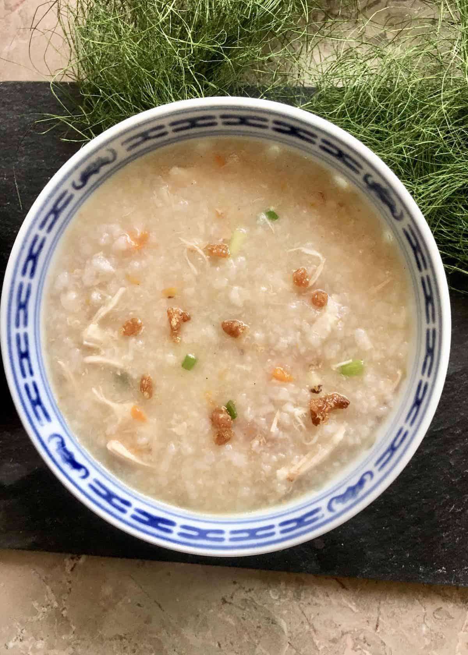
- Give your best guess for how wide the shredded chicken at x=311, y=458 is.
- ~0.2 in
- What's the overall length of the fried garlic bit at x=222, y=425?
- ~0.5 in
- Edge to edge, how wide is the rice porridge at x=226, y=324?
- ~5.0 in
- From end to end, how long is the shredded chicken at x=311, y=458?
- ~1.1 in
